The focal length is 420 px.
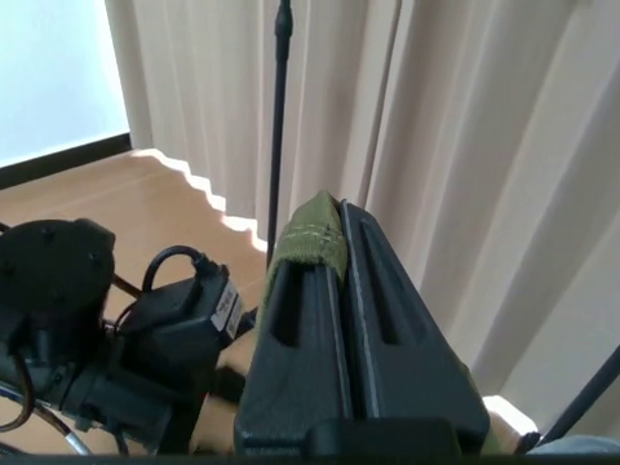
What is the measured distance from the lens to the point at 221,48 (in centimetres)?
105.4

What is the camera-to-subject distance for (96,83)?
1.788m

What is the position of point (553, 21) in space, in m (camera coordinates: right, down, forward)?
(0.342, -0.297, 0.588)

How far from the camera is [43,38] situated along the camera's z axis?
5.096ft

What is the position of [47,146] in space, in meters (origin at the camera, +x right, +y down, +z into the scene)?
(-1.129, -0.369, 1.764)

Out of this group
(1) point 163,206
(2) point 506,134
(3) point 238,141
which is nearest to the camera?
(2) point 506,134

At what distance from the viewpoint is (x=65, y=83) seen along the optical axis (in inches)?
66.78

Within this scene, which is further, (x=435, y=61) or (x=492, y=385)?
(x=492, y=385)

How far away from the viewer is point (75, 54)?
167.1 cm

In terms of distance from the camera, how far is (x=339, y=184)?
1018 mm

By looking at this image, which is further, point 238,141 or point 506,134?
point 238,141

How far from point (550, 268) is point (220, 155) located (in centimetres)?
94.1

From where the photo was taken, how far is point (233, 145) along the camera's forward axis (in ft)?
4.075

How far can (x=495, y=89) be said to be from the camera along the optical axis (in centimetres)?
70.1

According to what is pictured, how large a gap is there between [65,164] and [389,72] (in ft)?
5.184

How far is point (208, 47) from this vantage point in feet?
3.503

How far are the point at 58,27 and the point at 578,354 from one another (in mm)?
1967

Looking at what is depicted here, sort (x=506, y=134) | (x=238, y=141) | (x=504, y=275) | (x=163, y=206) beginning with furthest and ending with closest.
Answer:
(x=163, y=206) → (x=238, y=141) → (x=504, y=275) → (x=506, y=134)

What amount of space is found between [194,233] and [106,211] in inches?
14.29

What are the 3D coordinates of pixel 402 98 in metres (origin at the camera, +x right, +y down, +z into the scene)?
(0.174, -0.251, 0.791)

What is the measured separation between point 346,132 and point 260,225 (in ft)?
1.705

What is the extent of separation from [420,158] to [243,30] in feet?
1.764

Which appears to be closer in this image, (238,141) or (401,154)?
(401,154)
